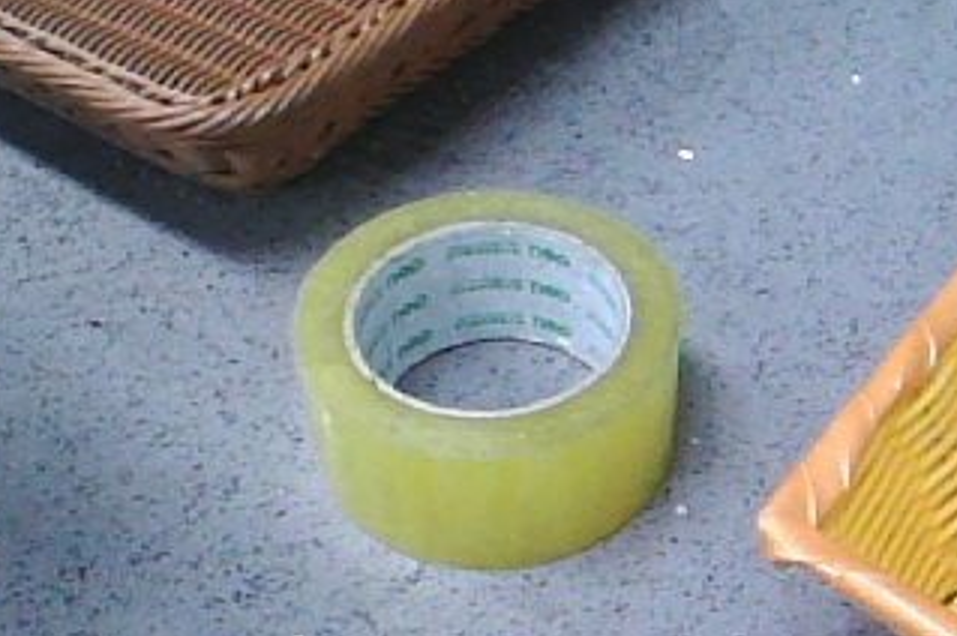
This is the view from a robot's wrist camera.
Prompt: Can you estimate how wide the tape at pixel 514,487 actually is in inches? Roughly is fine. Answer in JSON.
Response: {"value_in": 4}

